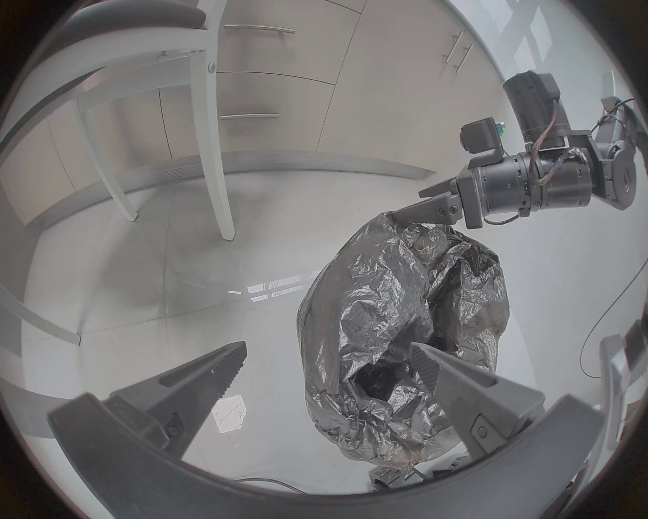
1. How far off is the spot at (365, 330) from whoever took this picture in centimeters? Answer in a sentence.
The spot at (365, 330) appears at a camera distance of 10.0 cm.
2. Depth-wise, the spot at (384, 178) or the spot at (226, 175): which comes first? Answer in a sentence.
Of the spot at (384, 178) and the spot at (226, 175), the camera is closer to the spot at (226, 175).
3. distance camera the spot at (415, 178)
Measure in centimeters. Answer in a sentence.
The spot at (415, 178) lies at roughly 93.8 cm from the camera.
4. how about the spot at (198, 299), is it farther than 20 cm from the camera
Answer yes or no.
yes
